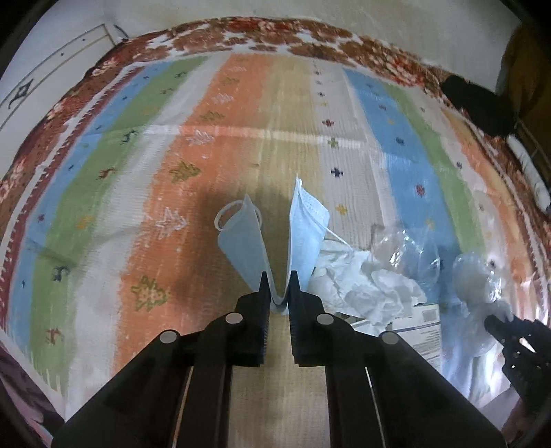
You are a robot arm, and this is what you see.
### With the spot at pixel (355, 260) as zero, what's the depth of the spot at pixel (418, 115)? (Unit: centimetres)
21.8

### Checking: how far is the spot at pixel (258, 313) from my camera right now? (Unit: centimetres)
8.2

### How much distance separates the camera from the spot at pixel (274, 209)? (Unit: centimetres)
23.0

### Could you check if the spot at pixel (439, 129) is closer to the camera than 20 cm? True or false?
False

### Find the distance between the spot at pixel (433, 283) and the camera. (Unit: centimetres)
20.4

### What's the range from the camera to the spot at pixel (242, 368)? (Unit: centimetres)
15.2

### The spot at pixel (242, 368) is how far from the spot at pixel (439, 129)? (Unit: centimetres)
65.2

